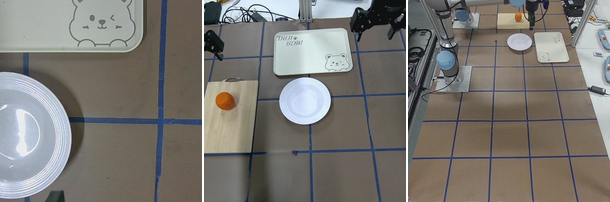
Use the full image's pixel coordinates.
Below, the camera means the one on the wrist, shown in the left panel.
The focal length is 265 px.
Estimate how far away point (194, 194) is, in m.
0.500
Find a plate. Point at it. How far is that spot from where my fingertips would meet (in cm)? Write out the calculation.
Where the fingertips would meet: pixel (144, 196), depth ≈ 16.0 cm
Plate: pixel (5, 134), depth ≈ 48.7 cm
Forward = object depth − fingertip depth = 48.7 − 16.0 = 32.7 cm
Right of the fingertips ≈ -23.3 cm
Down from the fingertips ≈ 1.0 cm
Distance = √(forward² + right² + down²) = √(32.7² + (-23.3)² + 1.0²) = 40.2 cm
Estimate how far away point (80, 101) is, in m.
0.484
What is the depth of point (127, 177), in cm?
49.8
